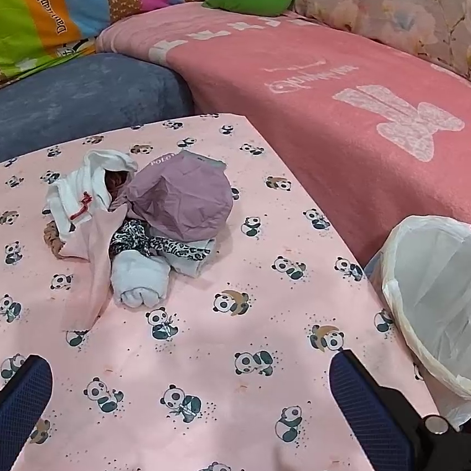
Prompt: Please tell me the depth of the blue seat as seen from the camera.
Response: 0.703 meters

Prompt: I want to know how far the purple bag is from the camera.
Response: 0.299 meters

Prompt: Could you tell me the width of the purple bag?
Response: 0.086 meters

